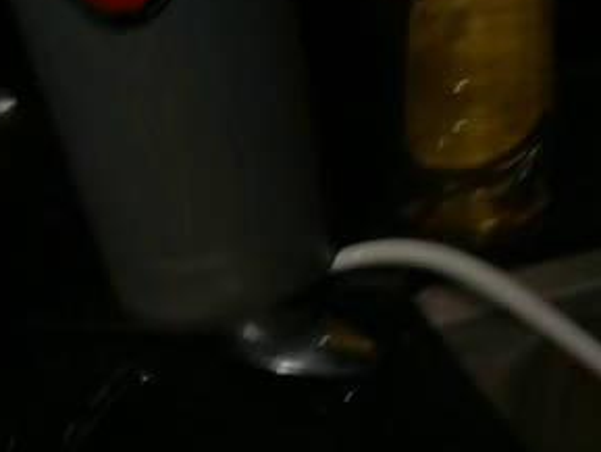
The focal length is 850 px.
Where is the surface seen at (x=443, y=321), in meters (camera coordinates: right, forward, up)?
(0.068, 0.401, -0.046)

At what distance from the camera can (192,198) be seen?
0.350 m

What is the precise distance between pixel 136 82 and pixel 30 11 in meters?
0.048

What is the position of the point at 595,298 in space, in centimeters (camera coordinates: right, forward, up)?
(14.5, 41.2, -3.6)

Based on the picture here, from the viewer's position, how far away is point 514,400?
0.377m

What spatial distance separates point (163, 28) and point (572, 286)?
0.232 m

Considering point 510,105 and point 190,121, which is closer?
point 190,121

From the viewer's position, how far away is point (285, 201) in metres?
0.369

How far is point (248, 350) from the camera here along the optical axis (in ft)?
1.133

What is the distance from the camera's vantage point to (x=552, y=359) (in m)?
0.389

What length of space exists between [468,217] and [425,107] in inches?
2.41

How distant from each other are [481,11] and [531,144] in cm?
7.4

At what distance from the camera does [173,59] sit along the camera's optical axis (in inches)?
12.76

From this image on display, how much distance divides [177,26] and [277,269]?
0.373 ft

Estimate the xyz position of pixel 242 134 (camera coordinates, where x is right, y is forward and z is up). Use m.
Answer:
(-0.023, 0.346, 0.037)

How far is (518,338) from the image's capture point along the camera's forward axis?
1.280 feet

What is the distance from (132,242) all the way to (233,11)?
0.106 m

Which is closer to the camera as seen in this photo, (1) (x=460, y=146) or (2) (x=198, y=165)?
(2) (x=198, y=165)

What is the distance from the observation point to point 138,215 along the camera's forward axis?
35.6 cm

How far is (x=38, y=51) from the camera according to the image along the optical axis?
338 millimetres

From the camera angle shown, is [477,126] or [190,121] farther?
[477,126]
